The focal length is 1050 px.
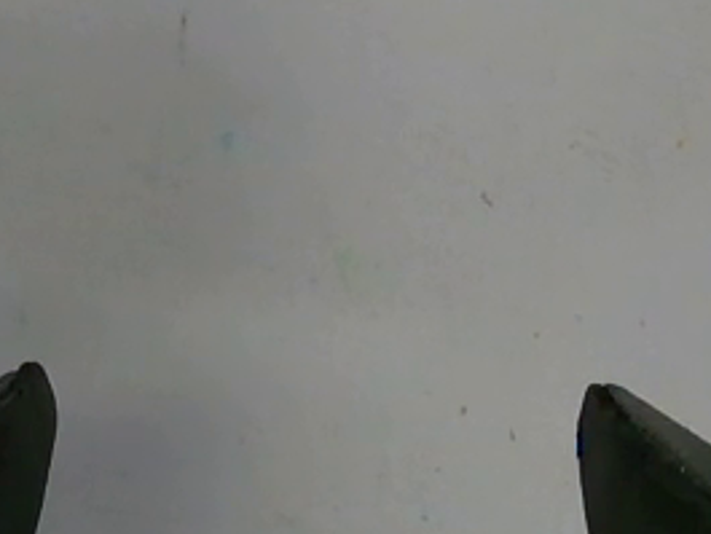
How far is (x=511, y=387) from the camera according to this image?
1.265 ft

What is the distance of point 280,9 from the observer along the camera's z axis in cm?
32.7

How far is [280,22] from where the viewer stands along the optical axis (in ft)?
1.07

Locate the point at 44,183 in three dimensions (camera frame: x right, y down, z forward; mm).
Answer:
(-85, -23, 288)

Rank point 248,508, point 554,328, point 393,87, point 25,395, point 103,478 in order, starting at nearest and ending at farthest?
1. point 25,395
2. point 103,478
3. point 248,508
4. point 393,87
5. point 554,328

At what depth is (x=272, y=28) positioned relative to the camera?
0.33 m

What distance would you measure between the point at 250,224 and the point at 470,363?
0.331ft

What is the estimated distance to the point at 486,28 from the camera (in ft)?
1.23

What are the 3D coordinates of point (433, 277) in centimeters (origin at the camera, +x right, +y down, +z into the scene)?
(2.7, 0.4, 36.4)

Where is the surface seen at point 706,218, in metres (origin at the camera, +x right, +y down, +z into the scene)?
(0.149, -0.020, 0.444)

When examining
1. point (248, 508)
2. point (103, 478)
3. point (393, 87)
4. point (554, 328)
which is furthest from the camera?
point (554, 328)

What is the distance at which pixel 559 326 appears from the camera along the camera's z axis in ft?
1.31

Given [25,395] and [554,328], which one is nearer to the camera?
[25,395]

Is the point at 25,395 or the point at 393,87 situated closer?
the point at 25,395

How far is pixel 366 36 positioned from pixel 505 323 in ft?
0.38

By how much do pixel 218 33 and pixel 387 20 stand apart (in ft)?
0.21

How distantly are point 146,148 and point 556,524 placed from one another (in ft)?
0.70

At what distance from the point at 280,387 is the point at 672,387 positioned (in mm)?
186

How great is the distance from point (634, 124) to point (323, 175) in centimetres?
14.7

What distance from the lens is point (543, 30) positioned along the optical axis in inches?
15.28

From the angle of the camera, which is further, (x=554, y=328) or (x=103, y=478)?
(x=554, y=328)

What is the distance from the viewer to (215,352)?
0.32 m

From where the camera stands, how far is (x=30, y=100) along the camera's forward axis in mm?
286
